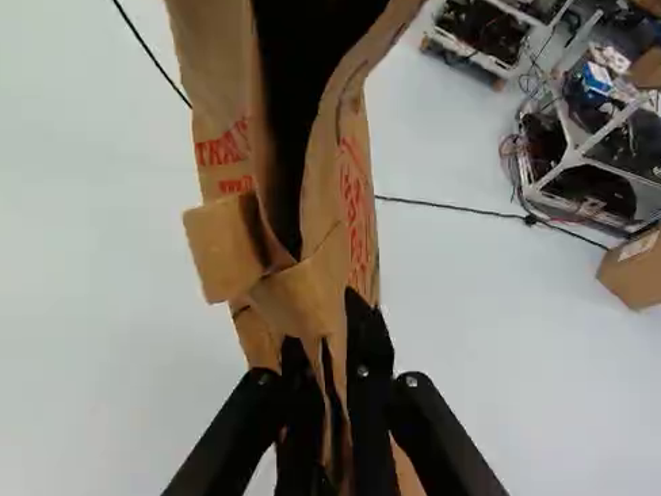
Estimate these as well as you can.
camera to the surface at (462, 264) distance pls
Estimated at 1176 mm.

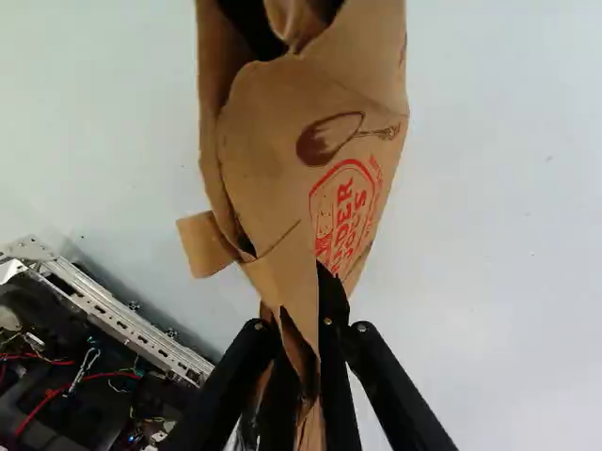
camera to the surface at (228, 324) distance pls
Estimated at 547 mm.

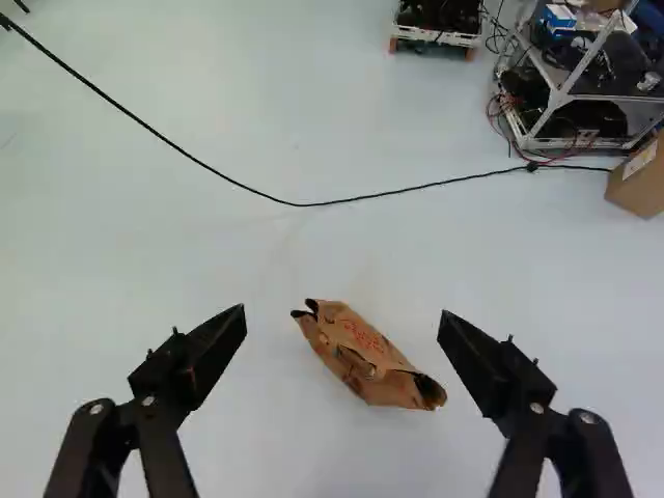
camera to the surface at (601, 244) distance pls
Estimated at 985 mm.

